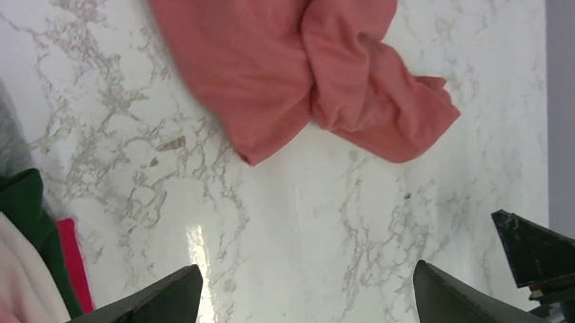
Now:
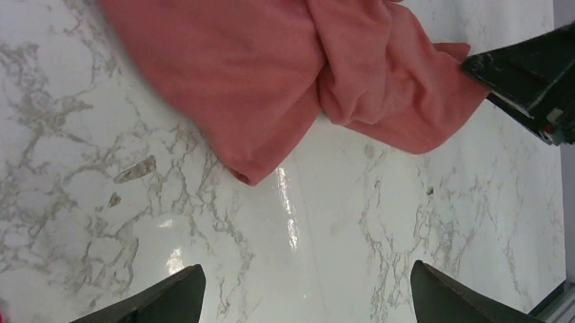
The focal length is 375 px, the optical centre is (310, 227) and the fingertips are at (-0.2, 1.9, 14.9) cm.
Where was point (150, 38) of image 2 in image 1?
[192, 57]
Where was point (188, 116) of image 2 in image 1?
[211, 111]
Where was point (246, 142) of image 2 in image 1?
[250, 133]
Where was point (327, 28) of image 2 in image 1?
[314, 57]
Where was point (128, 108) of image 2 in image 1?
[172, 102]
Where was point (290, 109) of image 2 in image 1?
[286, 114]
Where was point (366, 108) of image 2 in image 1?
[345, 119]
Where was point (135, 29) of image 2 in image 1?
[183, 50]
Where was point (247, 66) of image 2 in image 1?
[255, 80]
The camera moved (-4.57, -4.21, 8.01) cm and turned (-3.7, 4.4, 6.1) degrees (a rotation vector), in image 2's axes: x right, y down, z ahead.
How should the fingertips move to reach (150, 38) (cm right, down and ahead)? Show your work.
In image 1: (192, 57)
Lens distortion: small
Corrected for the turn = (192, 57) rotated by (3.7, -4.4, -6.1) degrees = (135, 37)
Parallax in x = 135 − 150 = -15 px
Pixels from centre = 135 − 310 = -175 px
Depth = (focal length × move right − pixels from centre × move ahead) / parallax = (375 × (-4.57) − (-175) × 8.01) / (-15) = (-1713.75 − (-1401.75)) / (-15) = -312 / (-15) = 20.8 cm
Right of the camera ≈ -8.9 cm
Down from the camera ≈ -10.7 cm
Offset = (right, down, depth) − fingertips = (-8.9, -10.7, 20.8) − (-0.2, 1.9, 14.9) = (-8.7, -12.6, 5.9) cm
Would the fingertips close on that exact spot? no
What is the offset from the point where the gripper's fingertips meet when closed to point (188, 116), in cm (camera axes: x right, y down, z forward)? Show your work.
In image 1: (211, 111)
Lens distortion: small
Corrected for the turn = (211, 111) rotated by (3.7, -4.4, -6.1) degrees = (163, 94)
Parallax in x = 163 − 188 = -25 px
Pixels from centre = 163 − 310 = -147 px
Depth = (focal length × move right − pixels from centre × move ahead) / parallax = (375 × (-4.57) − (-147) × 8.01) / (-25) = (-1713.75 − (-1177.47)) / (-25) = -536.28 / (-25) = 21.5 cm
Right of the camera ≈ -7.1 cm
Down from the camera ≈ -6.5 cm
Offset = (right, down, depth) − fingertips = (-7.1, -6.5, 21.5) − (-0.2, 1.9, 14.9) = (-6.9, -8.4, 6.6) cm
Would the fingertips close on that exact spot? no
